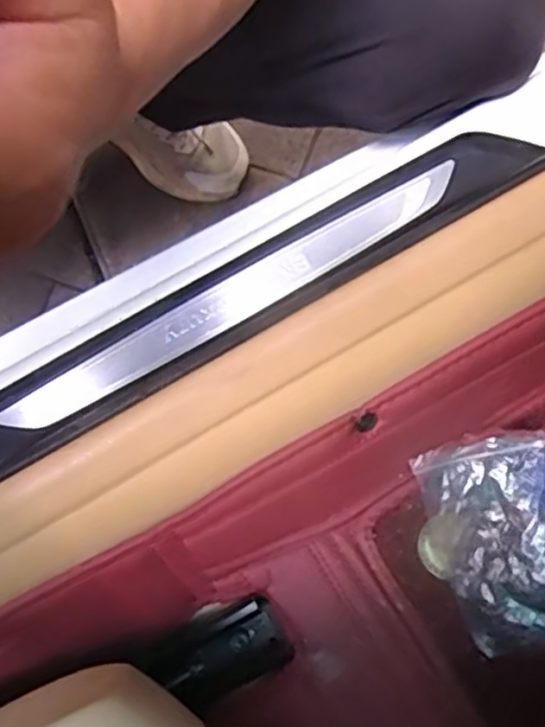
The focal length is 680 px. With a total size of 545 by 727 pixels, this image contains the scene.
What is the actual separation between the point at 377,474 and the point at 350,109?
24.7 cm

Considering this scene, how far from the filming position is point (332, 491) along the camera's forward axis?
0.43 metres

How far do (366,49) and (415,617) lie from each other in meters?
0.36

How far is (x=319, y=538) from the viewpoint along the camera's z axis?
0.46 meters

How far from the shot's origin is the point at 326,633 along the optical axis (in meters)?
0.45

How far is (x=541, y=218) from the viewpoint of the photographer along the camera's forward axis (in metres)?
0.40

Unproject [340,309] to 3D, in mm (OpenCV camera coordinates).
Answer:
(39, -31, 387)

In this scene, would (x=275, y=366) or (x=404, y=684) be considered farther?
(x=404, y=684)

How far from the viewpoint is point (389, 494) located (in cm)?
45.1

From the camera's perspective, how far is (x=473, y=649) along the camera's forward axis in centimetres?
43.6

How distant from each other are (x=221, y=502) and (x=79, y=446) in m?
0.09

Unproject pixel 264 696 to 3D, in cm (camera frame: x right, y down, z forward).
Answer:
(-0.5, 20.6, 43.2)

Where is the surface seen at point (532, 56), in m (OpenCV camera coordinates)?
(0.160, -0.189, 0.411)

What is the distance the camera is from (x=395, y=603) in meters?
0.44

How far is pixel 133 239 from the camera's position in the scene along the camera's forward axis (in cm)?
81.6

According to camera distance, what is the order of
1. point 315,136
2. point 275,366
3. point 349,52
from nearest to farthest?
point 275,366 < point 349,52 < point 315,136

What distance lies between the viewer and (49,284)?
825 mm

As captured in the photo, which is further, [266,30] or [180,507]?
[266,30]

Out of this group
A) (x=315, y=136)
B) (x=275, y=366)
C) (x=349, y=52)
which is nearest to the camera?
(x=275, y=366)

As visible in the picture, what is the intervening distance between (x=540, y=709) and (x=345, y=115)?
0.41 m

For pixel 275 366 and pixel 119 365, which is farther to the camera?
pixel 119 365

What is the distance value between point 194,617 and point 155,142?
501 mm

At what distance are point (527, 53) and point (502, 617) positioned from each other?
340mm
